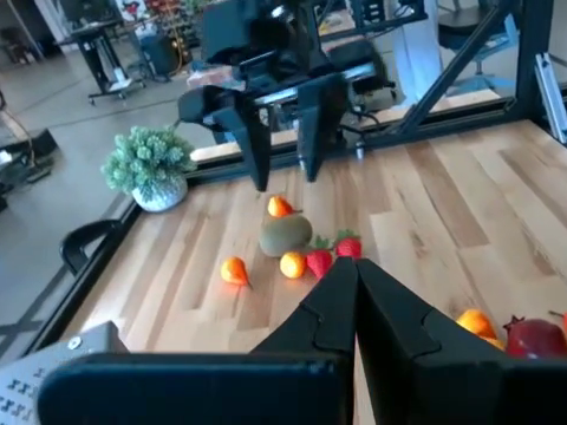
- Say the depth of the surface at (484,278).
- It's about 15.5 inches away.
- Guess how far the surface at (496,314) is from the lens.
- Somewhere near 13.9 inches.
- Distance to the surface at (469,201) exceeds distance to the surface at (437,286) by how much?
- That's about 4.1 inches.
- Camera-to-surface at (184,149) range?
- 26.4 inches from the camera.
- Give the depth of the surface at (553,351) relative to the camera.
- Estimated at 10.8 inches.
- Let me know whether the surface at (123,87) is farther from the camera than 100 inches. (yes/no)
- Yes
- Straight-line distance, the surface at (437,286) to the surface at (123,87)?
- The distance is about 231.9 inches.
